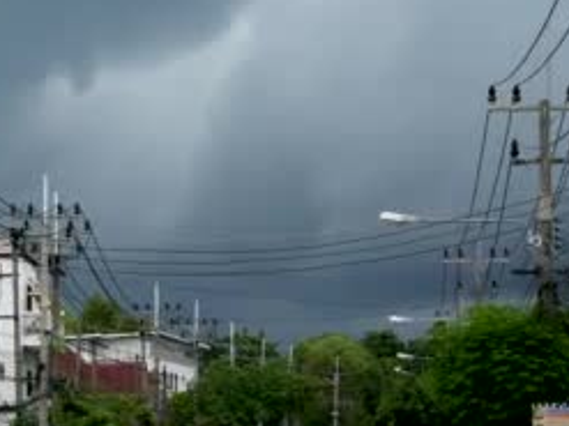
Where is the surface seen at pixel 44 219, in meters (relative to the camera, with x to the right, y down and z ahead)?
(-8.17, 0.23, 59.34)

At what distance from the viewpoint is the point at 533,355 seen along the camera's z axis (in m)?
40.5

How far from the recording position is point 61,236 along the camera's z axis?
59727 millimetres

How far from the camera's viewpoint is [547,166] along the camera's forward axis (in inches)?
1646

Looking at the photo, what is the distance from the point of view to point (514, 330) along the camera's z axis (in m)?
40.6

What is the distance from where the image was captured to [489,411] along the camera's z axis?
41.1 metres

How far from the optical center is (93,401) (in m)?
69.0

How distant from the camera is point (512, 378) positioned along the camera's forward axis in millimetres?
40627

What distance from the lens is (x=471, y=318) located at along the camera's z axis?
4261 centimetres

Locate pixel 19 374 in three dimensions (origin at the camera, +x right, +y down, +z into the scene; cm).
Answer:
(-958, 585, 6285)

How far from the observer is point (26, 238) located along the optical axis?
58810 mm
